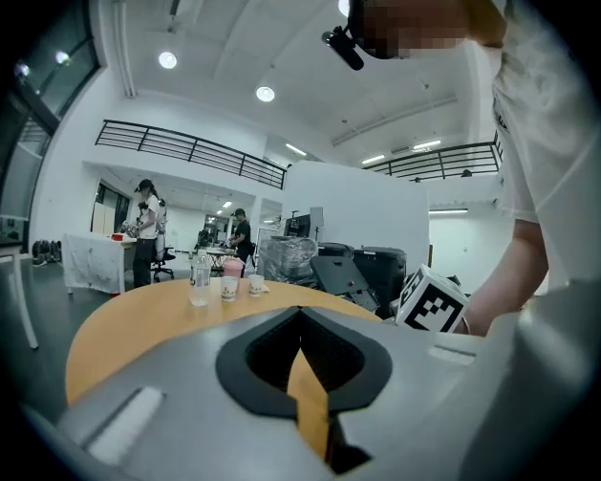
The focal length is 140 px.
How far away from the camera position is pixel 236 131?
149.34 inches

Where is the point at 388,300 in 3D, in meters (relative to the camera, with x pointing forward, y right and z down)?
(1.249, 0.871, 0.602)

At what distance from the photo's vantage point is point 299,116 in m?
4.652

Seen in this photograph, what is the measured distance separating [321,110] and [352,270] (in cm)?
600.8

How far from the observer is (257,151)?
4362 mm

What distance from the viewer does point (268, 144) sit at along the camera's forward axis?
17.958ft

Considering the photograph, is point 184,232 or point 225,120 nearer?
point 225,120

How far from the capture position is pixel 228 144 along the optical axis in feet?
12.084

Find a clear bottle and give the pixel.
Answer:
(199, 279)

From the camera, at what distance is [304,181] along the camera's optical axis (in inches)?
153.60

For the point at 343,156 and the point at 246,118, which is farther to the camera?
the point at 343,156

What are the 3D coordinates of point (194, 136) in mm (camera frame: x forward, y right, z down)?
(2909, -2933, -2872)

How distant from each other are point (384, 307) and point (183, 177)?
470.7cm

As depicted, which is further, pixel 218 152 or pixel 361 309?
pixel 218 152

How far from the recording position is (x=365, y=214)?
93.46 inches

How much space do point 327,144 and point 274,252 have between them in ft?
21.866

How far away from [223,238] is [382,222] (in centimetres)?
749.0

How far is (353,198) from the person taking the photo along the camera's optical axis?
8.554ft
